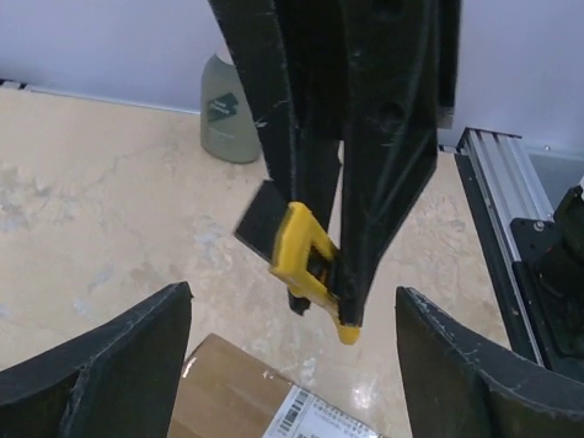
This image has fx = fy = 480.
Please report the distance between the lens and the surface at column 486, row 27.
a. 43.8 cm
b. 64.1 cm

b.

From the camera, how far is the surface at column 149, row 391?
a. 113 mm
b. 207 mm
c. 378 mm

a.

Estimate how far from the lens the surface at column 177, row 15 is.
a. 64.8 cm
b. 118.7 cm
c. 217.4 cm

a.

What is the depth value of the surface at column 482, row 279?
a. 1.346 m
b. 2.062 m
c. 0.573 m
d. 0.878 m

c.

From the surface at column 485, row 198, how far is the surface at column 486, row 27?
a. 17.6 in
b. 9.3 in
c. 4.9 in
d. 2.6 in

b.

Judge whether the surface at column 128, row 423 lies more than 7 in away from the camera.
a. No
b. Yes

a.

